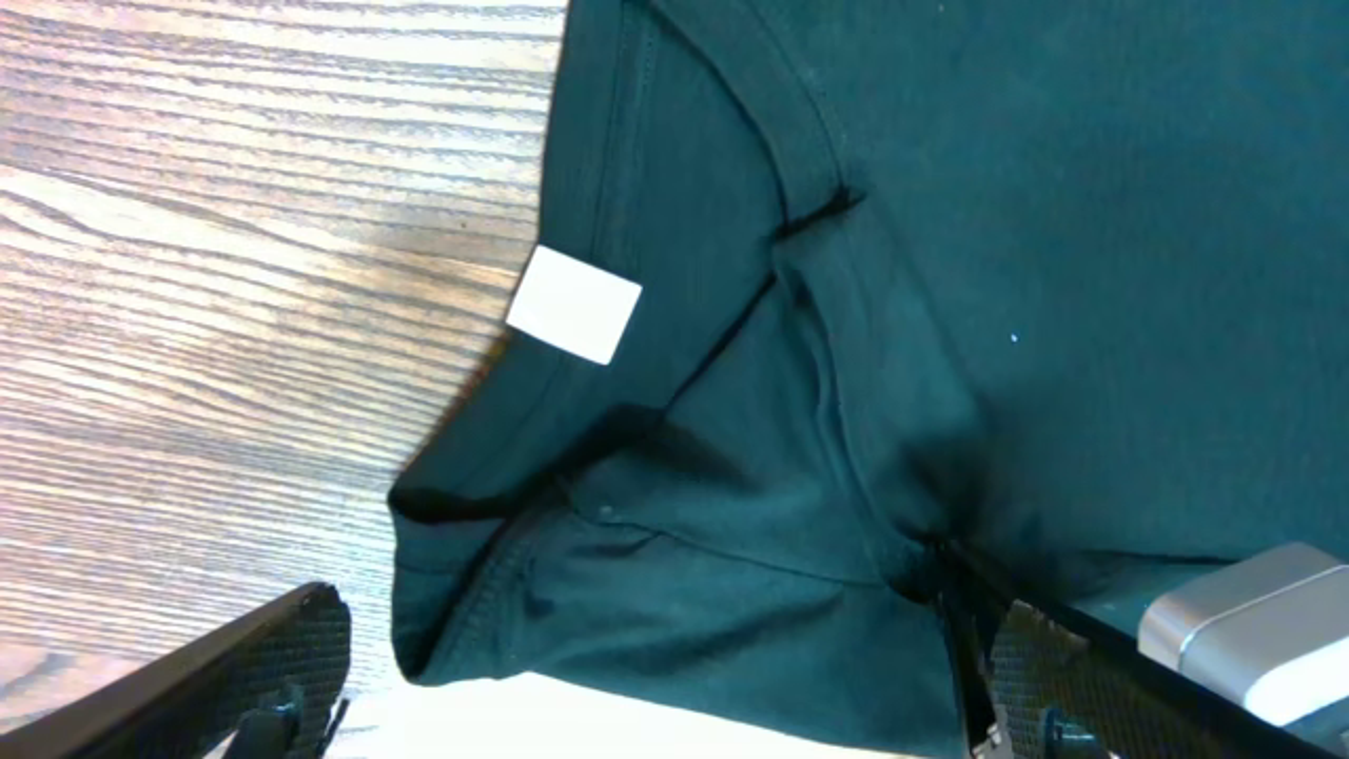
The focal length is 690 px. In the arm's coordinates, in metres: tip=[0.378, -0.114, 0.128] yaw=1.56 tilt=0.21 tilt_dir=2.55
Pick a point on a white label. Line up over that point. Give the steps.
White label: at (574, 306)
Where the gripper would land: (628, 369)
Gap right in the image ≈ -0.016 m
Gap up in the image ≈ 0.021 m
Image right, in the arm's axes = (cos(yaw), sin(yaw)) = (cos(1.56), sin(1.56)) = (0.011, 1.000)
Image up, in the arm's axes = (-sin(yaw), cos(yaw)) = (-1.000, 0.011)
Move = gap right * image right + gap up * image up = -0.016 * (0.011, 1.000) + 0.021 * (-1.000, 0.011) = (-0.021, -0.016) m
Target = tip + move = (0.378, -0.114) + (-0.021, -0.016) = (0.357, -0.130) m
Length of the move = sqrt((-0.021)^2 + (-0.016)^2) = 0.026 m
Lined up already (within 0.02 m)? 0.026 >= 0.02, so no
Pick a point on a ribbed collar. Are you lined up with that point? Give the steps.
Ribbed collar: at (812, 159)
Where the gripper would land: (628, 369)
Gap right in the image ≈ 0.058 m
Gap up in the image ≈ 0.067 m
Image right, in the arm's axes = (cos(yaw), sin(yaw)) = (cos(1.56), sin(1.56)) = (0.011, 1.000)
Image up, in the arm's axes = (-sin(yaw), cos(yaw)) = (-1.000, 0.011)
Move = gap right * image right + gap up * image up = 0.058 * (0.011, 1.000) + 0.067 * (-1.000, 0.011) = (-0.066, 0.059) m
Target = tip + move = (0.378, -0.114) + (-0.066, 0.059) = (0.312, -0.055) m
Length of the move = sqrt((-0.066)^2 + 0.059^2) = 0.089 m
Lined up (within 0.02 m)? 0.089 >= 0.02, so no
